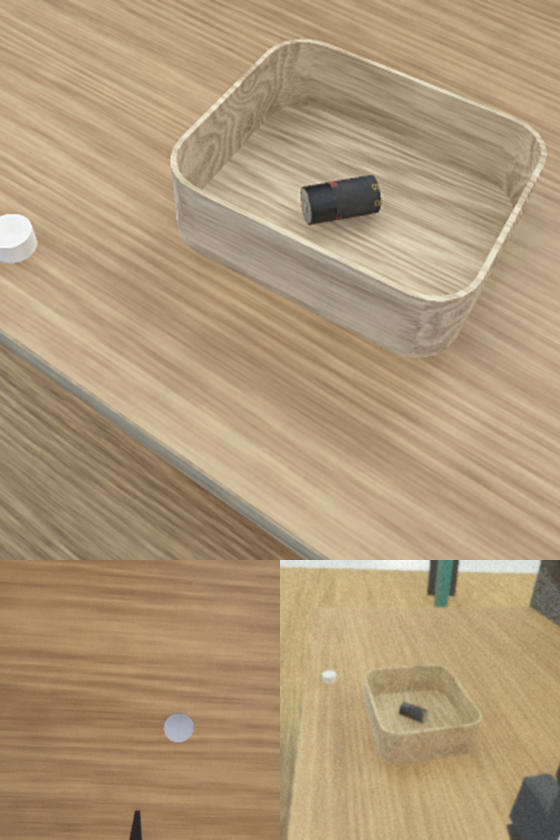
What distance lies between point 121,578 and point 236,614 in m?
0.09

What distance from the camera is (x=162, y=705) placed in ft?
0.72

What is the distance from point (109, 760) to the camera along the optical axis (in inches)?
8.79

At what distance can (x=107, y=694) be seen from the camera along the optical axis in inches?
8.45

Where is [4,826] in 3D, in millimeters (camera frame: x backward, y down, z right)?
(-228, 106, -114)

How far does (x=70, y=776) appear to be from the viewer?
22.4cm

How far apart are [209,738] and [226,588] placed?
11.7 centimetres

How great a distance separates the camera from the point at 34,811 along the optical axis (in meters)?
0.23

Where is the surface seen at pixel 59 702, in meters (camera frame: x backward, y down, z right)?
(-0.214, 0.002, -0.063)

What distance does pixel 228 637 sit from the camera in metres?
0.21

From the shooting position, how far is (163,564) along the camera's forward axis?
20.1cm

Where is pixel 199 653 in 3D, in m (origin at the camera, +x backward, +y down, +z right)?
(-0.213, -0.036, 0.046)

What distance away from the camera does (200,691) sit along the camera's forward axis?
218 millimetres

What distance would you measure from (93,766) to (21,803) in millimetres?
67

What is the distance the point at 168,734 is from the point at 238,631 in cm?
9.7

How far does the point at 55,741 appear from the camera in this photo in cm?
21.9
